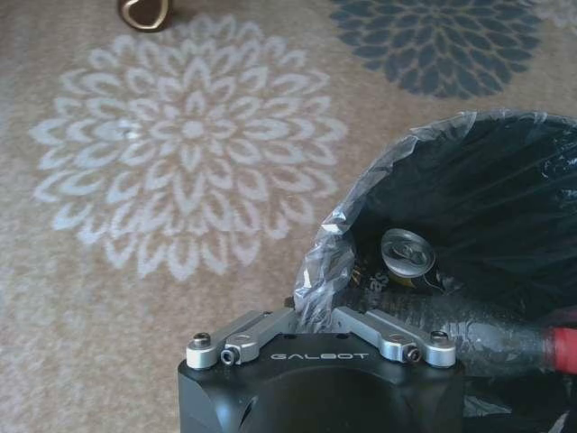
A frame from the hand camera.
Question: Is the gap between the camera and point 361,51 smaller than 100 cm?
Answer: Yes

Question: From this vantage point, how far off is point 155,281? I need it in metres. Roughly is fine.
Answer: ~0.46 m

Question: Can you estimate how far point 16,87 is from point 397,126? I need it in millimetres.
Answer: ~583 mm

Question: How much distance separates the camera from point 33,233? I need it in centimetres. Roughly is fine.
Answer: ~47 cm

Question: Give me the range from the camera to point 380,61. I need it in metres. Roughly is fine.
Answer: ~0.59 m

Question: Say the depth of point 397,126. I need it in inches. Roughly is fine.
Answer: ~22 in

